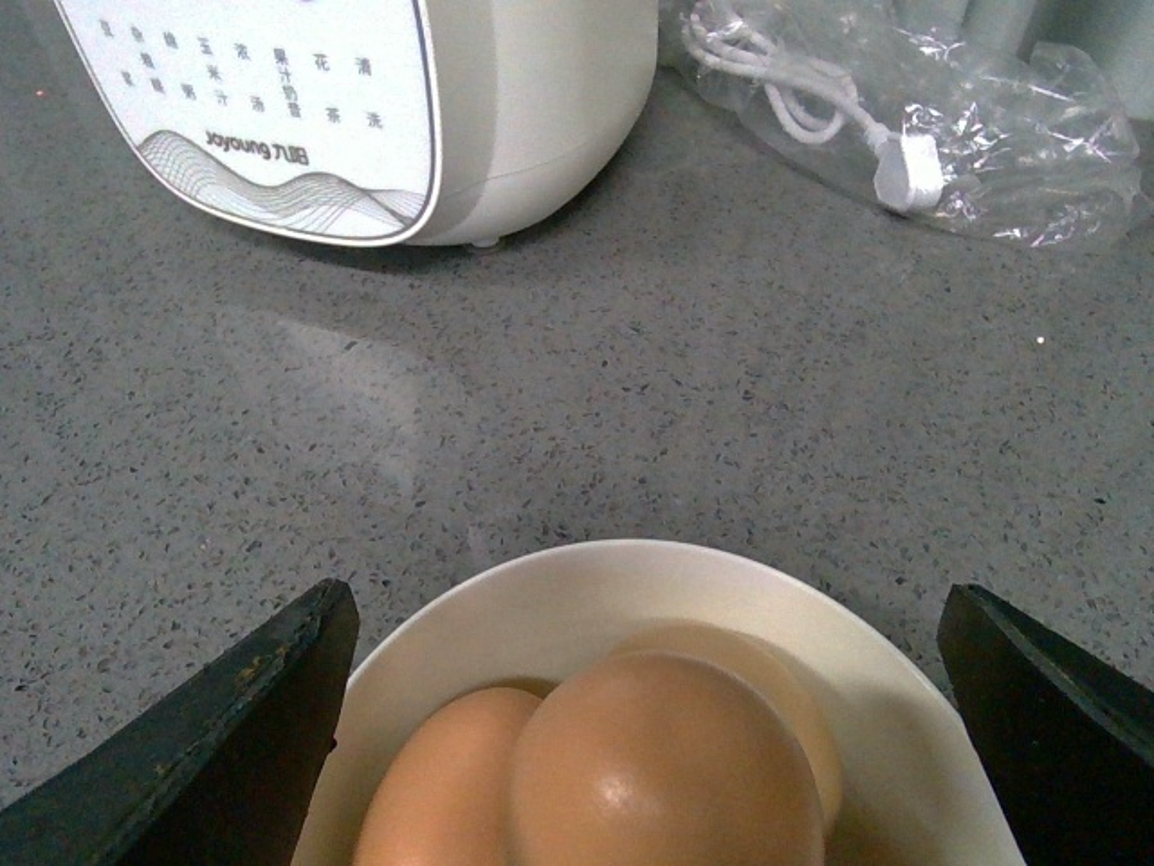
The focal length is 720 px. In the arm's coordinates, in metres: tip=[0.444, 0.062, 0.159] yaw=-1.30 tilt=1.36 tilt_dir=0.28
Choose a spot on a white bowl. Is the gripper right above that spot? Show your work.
White bowl: at (543, 614)
Where the gripper would land: (628, 821)
Error right in the image ≈ -0.016 m
Error up in the image ≈ 0.023 m
Image right, in the arm's axes = (cos(yaw), sin(yaw)) = (cos(-1.30), sin(-1.30)) = (0.267, -0.964)
Image up, in the arm's axes = (-sin(yaw), cos(yaw)) = (0.964, 0.267)
Move = error right × image right + error up × image up = -0.016 × (0.267, -0.964) + 0.023 × (0.964, 0.267) = (0.018, 0.022) m
Goal = tip + move = (0.444, 0.062) + (0.018, 0.022) = (0.462, 0.084) m
Length of the move = √(0.018² + 0.022²) = 0.028 m
Lined up (within 0.02 m)? 0.028 ≥ 0.02, so no
